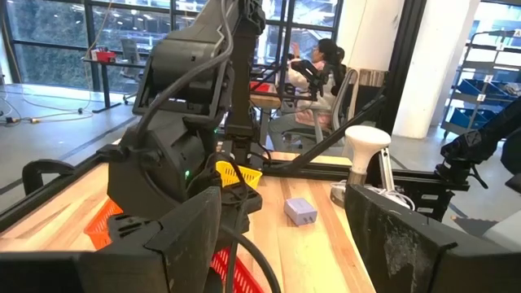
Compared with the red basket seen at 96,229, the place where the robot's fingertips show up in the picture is higher.
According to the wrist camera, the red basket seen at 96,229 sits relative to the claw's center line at 18.1 cm down.
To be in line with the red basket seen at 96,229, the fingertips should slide 25.0 cm left.
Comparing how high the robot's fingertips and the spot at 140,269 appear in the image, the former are higher.
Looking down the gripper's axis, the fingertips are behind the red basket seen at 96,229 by 21.7 cm.
